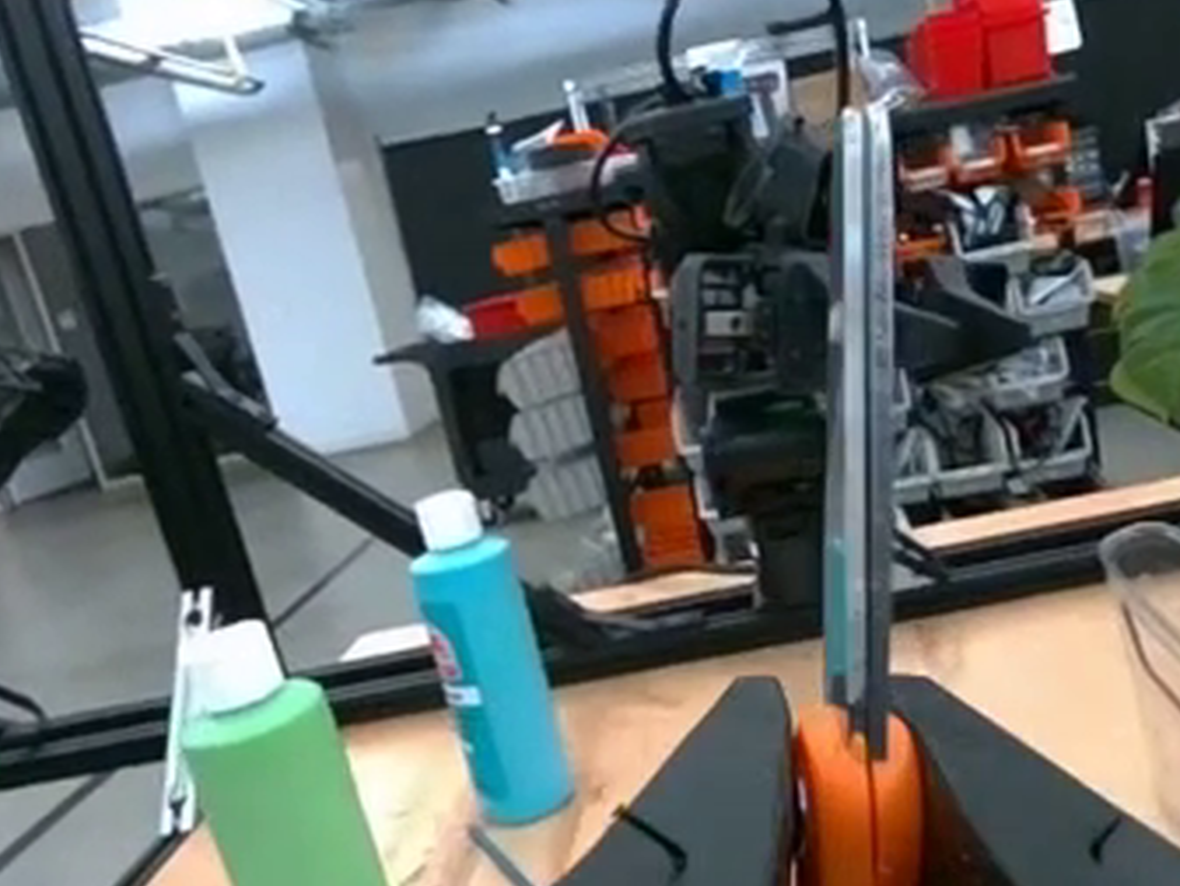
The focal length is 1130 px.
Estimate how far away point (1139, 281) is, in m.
0.62
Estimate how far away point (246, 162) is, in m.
5.00
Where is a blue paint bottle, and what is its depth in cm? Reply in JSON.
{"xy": [460, 576], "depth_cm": 52.2}
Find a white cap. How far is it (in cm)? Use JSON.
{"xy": [236, 660], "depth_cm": 37.6}
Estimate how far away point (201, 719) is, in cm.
37.9
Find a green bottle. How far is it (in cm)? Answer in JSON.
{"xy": [267, 754], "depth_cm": 37.2}
